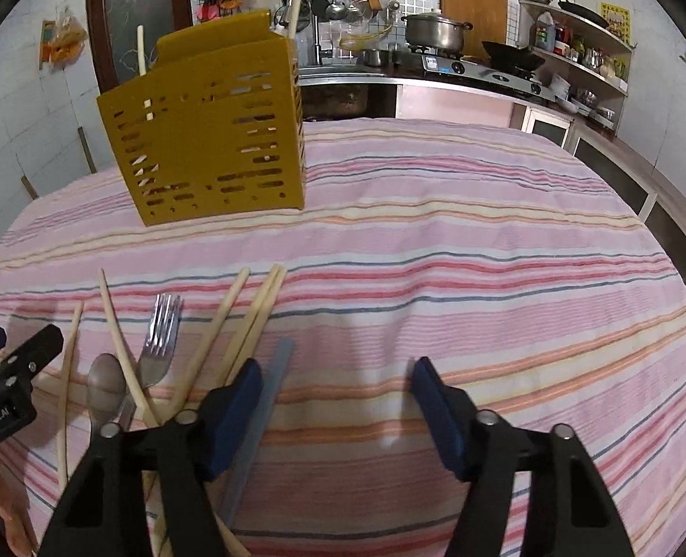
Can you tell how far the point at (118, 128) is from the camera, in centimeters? Around 13.8 cm
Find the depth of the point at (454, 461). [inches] Around 2.5 in
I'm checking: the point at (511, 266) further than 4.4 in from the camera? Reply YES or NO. YES
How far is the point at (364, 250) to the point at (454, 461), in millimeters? Around 130 mm
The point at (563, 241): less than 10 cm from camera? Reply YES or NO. NO
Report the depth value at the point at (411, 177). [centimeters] Around 23.2 cm
